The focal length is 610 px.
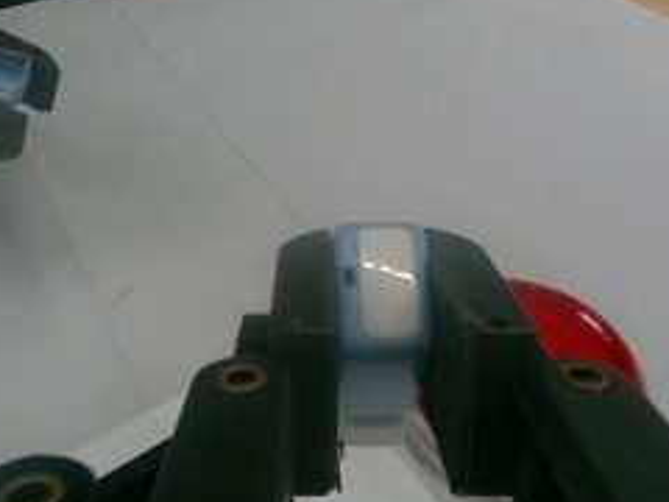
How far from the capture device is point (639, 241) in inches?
10.21

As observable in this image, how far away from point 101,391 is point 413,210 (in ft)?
0.491

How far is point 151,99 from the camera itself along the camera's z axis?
33.6 cm

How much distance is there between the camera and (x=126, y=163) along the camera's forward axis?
0.979ft

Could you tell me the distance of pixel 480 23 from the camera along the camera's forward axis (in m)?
0.390

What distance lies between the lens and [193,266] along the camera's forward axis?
0.253 meters

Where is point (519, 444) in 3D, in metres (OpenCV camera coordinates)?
(0.023, 0.024, 0.076)

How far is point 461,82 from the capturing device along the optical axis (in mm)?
344

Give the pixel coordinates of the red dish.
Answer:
[575, 330]

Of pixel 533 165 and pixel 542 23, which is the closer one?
pixel 533 165

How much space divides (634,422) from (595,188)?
0.793 ft

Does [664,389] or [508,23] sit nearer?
[664,389]

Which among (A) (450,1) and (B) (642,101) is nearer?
(B) (642,101)

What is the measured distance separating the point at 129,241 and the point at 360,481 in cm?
14.3

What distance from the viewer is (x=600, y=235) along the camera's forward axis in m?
0.262

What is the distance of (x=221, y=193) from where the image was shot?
0.283 metres

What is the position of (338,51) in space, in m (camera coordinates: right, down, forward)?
(0.002, -0.121, 0.369)

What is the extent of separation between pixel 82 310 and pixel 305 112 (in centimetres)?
15.7
